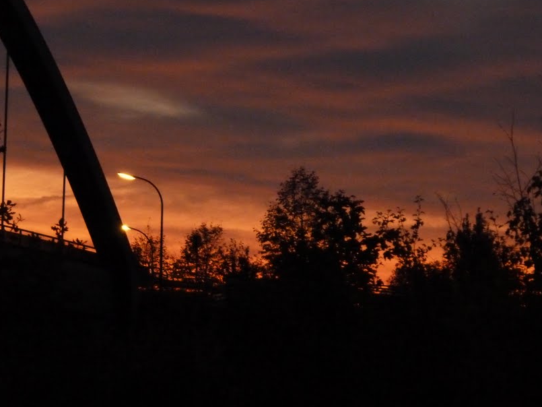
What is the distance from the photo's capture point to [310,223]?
78474 mm

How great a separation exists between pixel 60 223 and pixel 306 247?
9834mm

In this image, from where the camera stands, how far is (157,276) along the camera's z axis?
57.4 meters

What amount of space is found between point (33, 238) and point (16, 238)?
15.4 meters

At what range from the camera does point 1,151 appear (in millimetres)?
38912

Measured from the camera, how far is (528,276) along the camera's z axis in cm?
1877

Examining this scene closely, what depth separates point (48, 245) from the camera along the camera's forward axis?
21.5m

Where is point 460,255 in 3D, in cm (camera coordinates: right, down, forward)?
(455, 125, 2127)

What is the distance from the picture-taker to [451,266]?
15.5 meters

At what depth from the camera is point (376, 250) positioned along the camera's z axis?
78927mm

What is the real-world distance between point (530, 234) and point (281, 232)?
53878 millimetres

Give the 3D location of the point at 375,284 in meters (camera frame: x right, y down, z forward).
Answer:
(1.78, 1.39, 15.15)

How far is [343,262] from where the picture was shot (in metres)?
14.6

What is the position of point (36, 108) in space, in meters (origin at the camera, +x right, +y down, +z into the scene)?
(-9.12, -3.68, 34.46)

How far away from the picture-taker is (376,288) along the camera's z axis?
1322 centimetres
